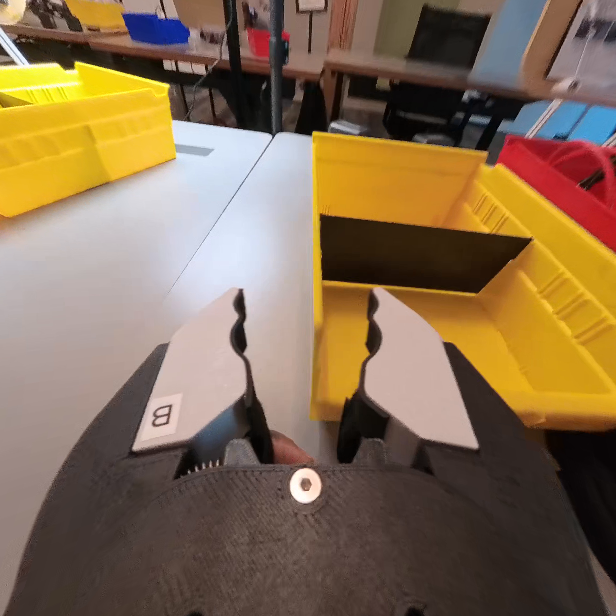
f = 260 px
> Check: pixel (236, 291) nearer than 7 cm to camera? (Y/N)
N.
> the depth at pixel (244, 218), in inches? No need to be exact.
14 in.
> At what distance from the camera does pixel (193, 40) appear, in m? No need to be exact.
1.52 m.
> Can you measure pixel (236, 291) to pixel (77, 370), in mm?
171 mm.
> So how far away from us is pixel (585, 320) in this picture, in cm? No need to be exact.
18 cm.
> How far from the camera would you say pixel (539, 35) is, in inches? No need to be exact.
15 in.
